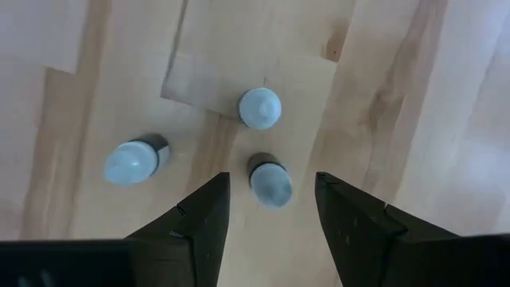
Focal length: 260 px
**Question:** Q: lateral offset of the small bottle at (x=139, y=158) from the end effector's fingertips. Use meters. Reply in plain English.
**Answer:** The left/right displacement of the small bottle at (x=139, y=158) relative to the tool tip is 0.06 meters to the left.

